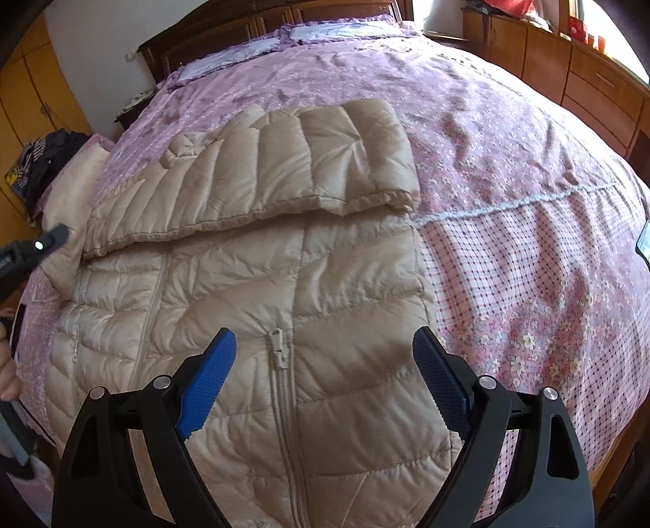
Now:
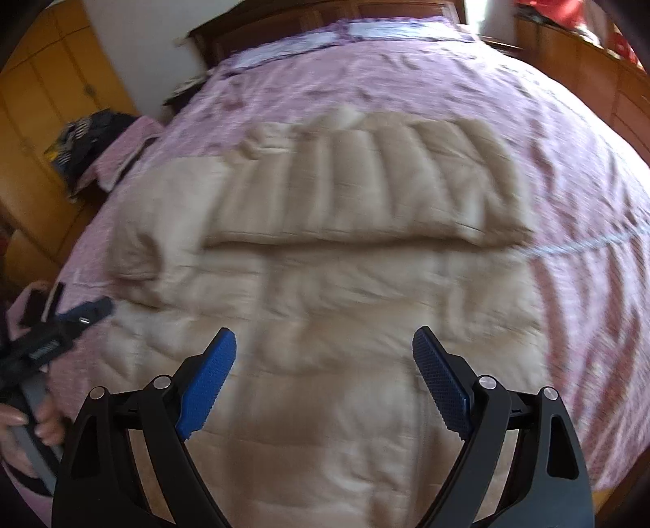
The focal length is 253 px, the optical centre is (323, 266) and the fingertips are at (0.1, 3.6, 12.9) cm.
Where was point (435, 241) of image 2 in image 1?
[303, 218]
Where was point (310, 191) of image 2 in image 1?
[196, 189]
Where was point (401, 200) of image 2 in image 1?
[269, 185]
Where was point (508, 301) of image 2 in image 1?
[380, 270]
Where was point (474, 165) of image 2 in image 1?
[350, 140]
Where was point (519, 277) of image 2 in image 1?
[399, 243]
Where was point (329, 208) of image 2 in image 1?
[207, 202]
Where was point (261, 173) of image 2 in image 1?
[165, 179]
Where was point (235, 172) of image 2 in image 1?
[148, 181]
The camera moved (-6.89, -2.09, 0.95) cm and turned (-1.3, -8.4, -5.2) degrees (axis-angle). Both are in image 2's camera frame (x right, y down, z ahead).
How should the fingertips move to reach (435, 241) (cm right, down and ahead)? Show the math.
Same point in image 1: (303, 218)
Lens distortion: too large to triangulate
Depth ≈ 17.7 cm
Right of the camera ≈ 8.5 cm
Down from the camera ≈ -2.0 cm
Offset = (right, down, depth) - fingertips = (8.5, -2.0, 17.7) - (0.1, 3.6, 12.9) = (8.4, -5.6, 4.8) cm
Between the fingers? no
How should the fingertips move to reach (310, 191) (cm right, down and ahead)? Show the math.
Same point in image 1: (196, 189)
Lens distortion: too large to triangulate
Depth ≈ 21.1 cm
Right of the camera ≈ -1.1 cm
Down from the camera ≈ -6.5 cm
Offset = (right, down, depth) - fingertips = (-1.1, -6.5, 21.1) - (0.1, 3.6, 12.9) = (-1.2, -10.1, 8.2) cm
Between the fingers? no
